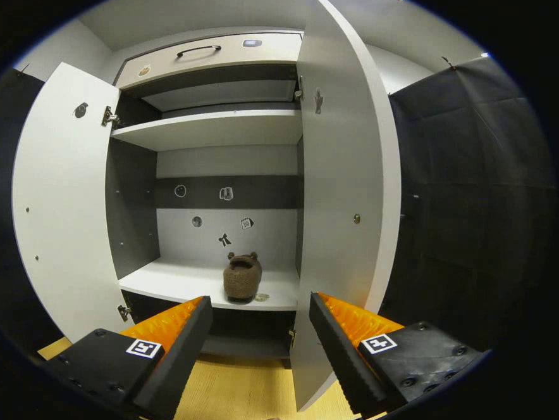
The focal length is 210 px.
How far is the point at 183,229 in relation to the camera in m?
0.658

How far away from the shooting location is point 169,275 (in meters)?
0.496

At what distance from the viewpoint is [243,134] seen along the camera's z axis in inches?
19.47

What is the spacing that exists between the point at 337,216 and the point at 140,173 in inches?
23.74

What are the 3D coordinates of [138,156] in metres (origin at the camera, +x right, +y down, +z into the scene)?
(-0.432, -0.189, 0.495)

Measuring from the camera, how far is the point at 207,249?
2.194ft

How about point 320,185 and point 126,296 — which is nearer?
point 320,185

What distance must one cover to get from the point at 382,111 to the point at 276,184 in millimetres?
554

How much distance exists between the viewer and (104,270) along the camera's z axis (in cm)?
32.9

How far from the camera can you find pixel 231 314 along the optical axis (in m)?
0.595

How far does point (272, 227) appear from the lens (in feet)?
2.201

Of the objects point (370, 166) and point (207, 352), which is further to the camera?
point (207, 352)

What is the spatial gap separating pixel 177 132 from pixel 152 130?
0.068 meters

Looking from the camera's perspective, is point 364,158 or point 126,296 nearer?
point 364,158

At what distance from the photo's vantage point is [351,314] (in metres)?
0.106

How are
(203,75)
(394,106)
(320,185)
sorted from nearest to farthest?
(320,185) → (203,75) → (394,106)

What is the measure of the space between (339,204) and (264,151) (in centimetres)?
51.4

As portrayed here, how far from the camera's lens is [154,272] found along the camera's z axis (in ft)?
1.657

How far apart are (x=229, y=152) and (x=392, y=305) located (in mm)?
1183

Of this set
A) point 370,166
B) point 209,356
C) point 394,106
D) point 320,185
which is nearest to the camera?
point 370,166

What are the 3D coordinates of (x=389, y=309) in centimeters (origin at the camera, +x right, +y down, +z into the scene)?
(64.7, 63.1, 89.9)

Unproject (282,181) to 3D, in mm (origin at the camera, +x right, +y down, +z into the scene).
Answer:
(10, -106, 658)

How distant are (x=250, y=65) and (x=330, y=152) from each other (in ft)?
1.131
